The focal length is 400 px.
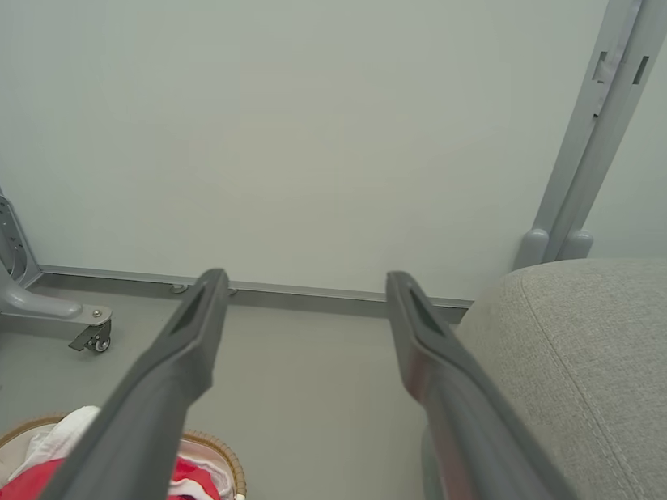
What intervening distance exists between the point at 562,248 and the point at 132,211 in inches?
29.50

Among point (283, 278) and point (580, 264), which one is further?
point (283, 278)

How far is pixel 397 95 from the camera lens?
0.58 m

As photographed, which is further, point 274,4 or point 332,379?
point 332,379

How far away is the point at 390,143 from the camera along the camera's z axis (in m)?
0.62

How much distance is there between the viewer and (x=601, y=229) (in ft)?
2.21

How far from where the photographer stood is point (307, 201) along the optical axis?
0.68 metres

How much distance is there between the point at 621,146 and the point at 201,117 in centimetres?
62.2

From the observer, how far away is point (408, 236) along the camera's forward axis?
2.295ft

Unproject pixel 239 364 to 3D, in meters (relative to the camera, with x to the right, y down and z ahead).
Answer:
(-0.169, 0.207, 0.698)

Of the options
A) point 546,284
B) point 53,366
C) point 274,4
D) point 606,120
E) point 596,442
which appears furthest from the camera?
point 53,366

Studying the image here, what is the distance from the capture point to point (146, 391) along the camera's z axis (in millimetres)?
70

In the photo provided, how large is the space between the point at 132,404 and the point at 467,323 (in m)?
0.42

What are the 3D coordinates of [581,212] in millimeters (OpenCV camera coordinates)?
(389, -59, 660)

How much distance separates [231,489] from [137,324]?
48.5 cm

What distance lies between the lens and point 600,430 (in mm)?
268

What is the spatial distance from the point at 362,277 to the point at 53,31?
0.64 metres

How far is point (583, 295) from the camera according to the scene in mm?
360

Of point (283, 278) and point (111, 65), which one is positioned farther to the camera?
point (283, 278)

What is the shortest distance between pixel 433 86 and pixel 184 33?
0.36 metres

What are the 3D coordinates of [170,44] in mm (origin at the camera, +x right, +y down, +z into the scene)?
(-234, -298, 546)

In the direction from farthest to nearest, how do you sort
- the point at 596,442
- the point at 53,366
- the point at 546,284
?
1. the point at 53,366
2. the point at 546,284
3. the point at 596,442

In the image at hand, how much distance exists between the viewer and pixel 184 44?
21.49 inches
